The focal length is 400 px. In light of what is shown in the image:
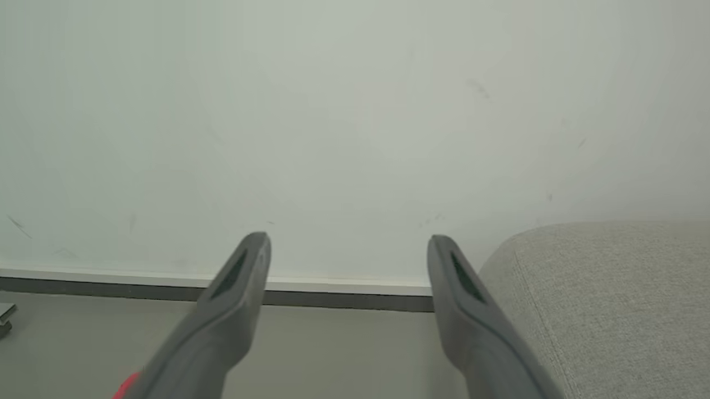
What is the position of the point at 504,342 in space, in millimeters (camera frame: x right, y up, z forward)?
(28, -27, 73)

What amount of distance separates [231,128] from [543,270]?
514 mm

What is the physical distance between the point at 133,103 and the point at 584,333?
0.704 m

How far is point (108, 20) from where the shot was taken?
1.993 ft

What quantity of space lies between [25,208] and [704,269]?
1062 mm

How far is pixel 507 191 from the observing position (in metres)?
0.659

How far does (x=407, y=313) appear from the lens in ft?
2.591

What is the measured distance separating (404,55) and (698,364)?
0.488 meters

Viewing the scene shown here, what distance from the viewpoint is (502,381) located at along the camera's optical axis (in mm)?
66

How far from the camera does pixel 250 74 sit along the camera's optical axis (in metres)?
0.622

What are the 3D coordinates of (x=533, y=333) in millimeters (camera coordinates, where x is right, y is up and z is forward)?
(146, -111, 322)

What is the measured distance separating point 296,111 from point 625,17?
0.477 m

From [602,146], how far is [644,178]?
3.67 inches

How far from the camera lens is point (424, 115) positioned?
62.0 cm

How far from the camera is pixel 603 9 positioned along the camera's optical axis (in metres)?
0.532

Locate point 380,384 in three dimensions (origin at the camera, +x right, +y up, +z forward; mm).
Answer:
(40, -307, 644)

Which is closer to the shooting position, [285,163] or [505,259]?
[505,259]

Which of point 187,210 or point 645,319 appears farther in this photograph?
point 187,210

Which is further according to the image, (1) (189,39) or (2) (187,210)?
(2) (187,210)

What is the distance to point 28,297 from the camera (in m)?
0.867

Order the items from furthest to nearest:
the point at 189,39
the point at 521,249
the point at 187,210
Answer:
the point at 187,210, the point at 189,39, the point at 521,249

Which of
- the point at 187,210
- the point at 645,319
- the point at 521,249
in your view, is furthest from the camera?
the point at 187,210

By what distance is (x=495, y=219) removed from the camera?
0.683 metres
